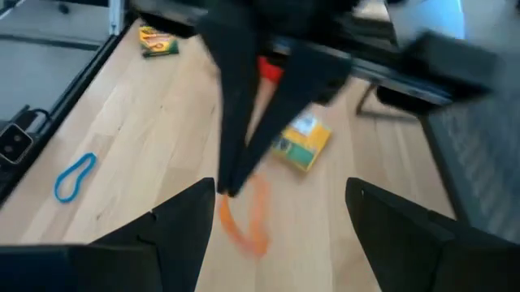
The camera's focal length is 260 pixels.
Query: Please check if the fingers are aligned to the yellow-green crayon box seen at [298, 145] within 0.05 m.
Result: nope
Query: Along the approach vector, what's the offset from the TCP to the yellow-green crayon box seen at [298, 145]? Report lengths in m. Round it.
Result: ~0.29 m
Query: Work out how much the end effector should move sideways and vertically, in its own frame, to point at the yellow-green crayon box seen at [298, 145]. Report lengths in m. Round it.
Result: right by 0.05 m and down by 0.09 m
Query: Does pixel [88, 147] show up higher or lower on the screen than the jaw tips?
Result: higher
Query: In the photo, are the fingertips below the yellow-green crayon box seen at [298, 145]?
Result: yep
